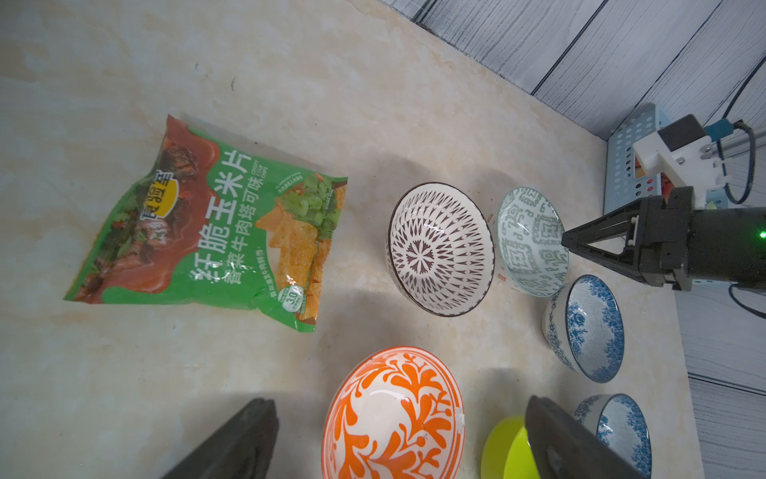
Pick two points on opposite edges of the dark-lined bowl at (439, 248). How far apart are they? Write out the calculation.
Real size ≈ 10.1 cm
Edges: (387, 249), (494, 249)
Apparent size = 494 − 387 = 107 px
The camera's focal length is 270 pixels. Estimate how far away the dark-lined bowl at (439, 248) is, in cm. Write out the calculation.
Depth = focal length × real size / apparent size = 270 × 10.1 / 107 = 25.5 cm
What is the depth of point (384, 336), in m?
0.257
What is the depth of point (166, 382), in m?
0.182
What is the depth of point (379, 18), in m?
0.329
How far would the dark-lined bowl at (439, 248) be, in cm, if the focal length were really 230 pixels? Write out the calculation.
Depth = focal length × real size / apparent size = 230 × 10.1 / 107 = 21.7 cm
